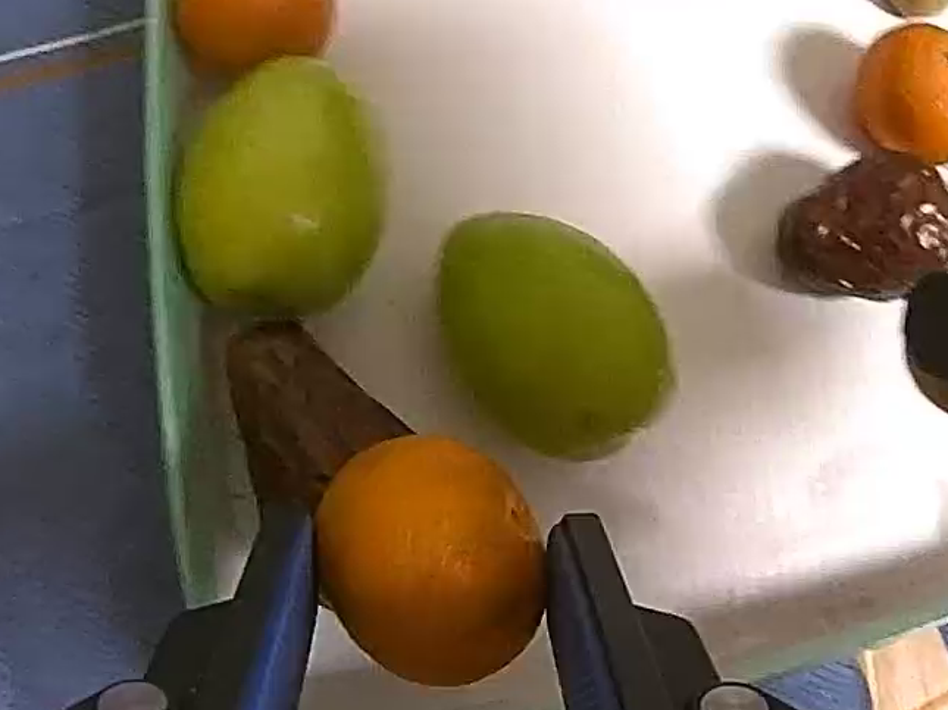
In a NumPy image array indexed as img[row, col] with row 0 at the top, is the row index of the orange near (425, 538) larger than that of the dark brown fruit near (875, 227)? yes
For the dark brown fruit near (875, 227) to come early in a sideways sweep across the picture, which side should the sweep start on, right or left? right
If a line-scan sensor read this frame column by column starting from the left edge, which would it capture first, the orange near (425, 538) or the dark brown fruit near (875, 227)? the orange
If the camera's near clipping plane were pushed steadily outward, which of the orange near (425, 538) or the dark brown fruit near (875, 227) would get clipped first? the orange
In the OpenGL convention, where the camera looks down the negative z axis, which object has a z value nearer to zero, the orange near (425, 538) or the dark brown fruit near (875, 227)? the orange
